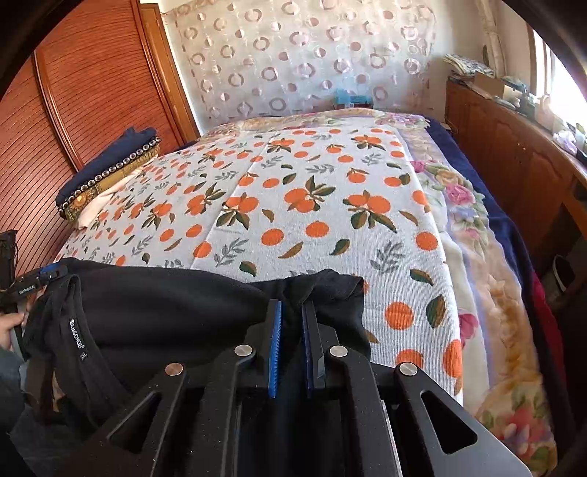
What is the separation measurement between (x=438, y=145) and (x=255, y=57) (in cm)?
168.5

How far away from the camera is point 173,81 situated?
61.23 inches

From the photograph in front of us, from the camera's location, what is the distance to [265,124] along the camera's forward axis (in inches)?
48.71

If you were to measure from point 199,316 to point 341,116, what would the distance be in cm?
131.3

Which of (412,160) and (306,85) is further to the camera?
(306,85)

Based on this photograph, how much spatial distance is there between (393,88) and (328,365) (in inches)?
83.44

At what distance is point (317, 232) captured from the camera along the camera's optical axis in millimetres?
211

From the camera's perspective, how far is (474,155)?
3.670ft

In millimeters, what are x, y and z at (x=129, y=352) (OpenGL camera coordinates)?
(-128, -80, -135)

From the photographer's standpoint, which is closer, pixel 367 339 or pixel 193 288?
pixel 367 339

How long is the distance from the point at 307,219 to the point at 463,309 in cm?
40.6

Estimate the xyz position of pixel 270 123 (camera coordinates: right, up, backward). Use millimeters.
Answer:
(-133, 776, -1239)

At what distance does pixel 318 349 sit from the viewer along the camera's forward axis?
80 mm

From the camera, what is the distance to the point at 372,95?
1536 mm

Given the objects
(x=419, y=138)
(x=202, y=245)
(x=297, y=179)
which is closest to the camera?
(x=202, y=245)

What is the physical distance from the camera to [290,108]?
5.981ft

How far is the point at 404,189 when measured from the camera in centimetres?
23.3
